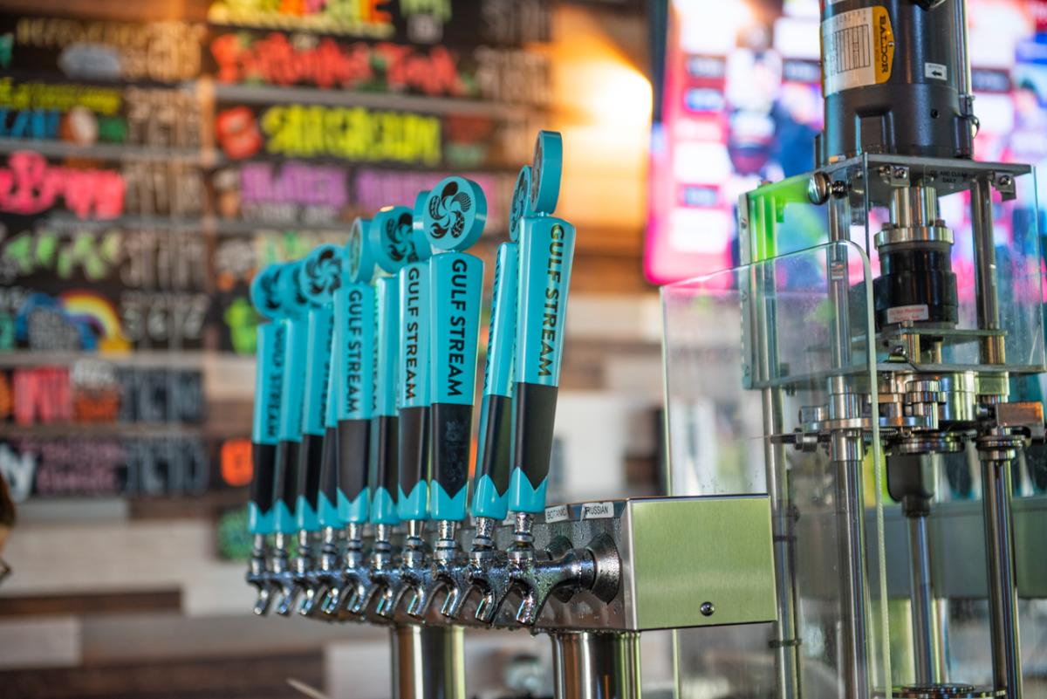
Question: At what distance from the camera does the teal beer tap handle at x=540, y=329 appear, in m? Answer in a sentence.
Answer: Relative to the camera, the teal beer tap handle at x=540, y=329 sits at a depth of 1.589 metres.

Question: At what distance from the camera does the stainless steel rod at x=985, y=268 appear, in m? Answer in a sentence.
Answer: Relative to the camera, the stainless steel rod at x=985, y=268 sits at a depth of 1.781 metres.

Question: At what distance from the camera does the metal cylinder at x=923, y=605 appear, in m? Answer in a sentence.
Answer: Relative to the camera, the metal cylinder at x=923, y=605 sits at a depth of 1.873 metres.

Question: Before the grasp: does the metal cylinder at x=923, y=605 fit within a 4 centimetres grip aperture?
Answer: yes

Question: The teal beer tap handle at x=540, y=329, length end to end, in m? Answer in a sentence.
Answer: Lengthwise, the teal beer tap handle at x=540, y=329 comes in at around 0.278 metres.

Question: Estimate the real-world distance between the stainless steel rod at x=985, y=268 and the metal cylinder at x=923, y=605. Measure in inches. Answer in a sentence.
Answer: The 3D distance between the stainless steel rod at x=985, y=268 and the metal cylinder at x=923, y=605 comes to 12.0 inches.

